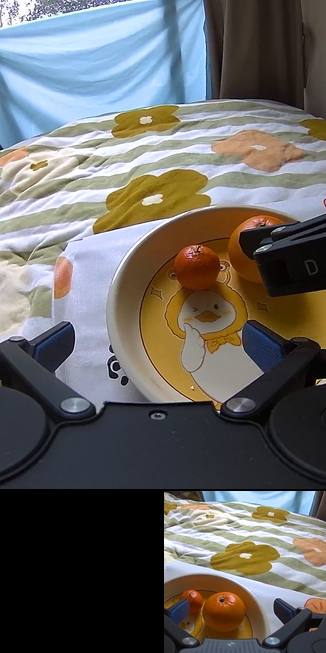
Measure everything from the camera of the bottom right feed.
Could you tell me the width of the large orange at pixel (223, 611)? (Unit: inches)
around 2.2 in
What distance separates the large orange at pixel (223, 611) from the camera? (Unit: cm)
around 16.7 cm
